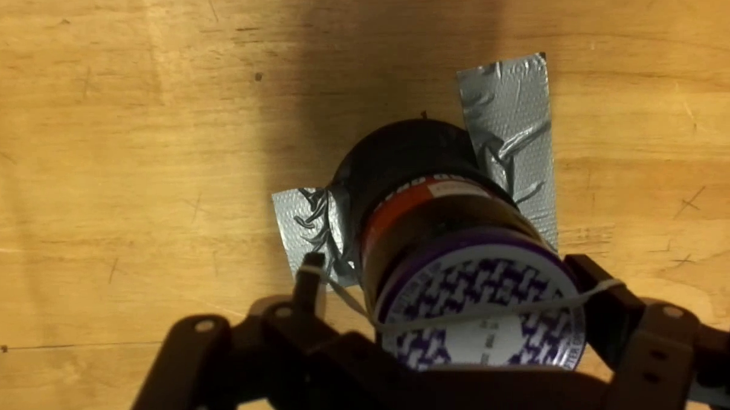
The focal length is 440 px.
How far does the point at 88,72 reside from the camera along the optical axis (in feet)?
0.77

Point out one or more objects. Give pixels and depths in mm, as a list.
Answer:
- purple-and-white patterned round lid (482,284): 143 mm
- pale wooden tabletop (153,137): 247 mm

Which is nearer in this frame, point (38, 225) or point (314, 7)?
point (314, 7)

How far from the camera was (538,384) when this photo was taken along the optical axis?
91 mm

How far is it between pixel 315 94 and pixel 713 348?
0.20m

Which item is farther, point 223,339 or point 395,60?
point 395,60

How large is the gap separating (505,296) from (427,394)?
0.08 meters

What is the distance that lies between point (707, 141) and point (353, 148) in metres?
0.21

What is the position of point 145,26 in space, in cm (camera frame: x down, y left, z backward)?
(-9.3, 11.4, -23.0)

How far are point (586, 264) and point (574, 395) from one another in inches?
2.69

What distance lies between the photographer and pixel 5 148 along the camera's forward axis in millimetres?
245

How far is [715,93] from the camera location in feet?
0.84

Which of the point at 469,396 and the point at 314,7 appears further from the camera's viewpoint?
the point at 314,7

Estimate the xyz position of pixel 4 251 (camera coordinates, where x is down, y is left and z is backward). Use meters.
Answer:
(0.028, 0.216, -0.263)

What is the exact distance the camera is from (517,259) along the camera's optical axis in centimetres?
14.1

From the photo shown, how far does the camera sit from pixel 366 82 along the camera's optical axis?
24.4 centimetres

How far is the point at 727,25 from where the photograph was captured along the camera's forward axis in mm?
243

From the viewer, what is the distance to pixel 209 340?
10.1 cm
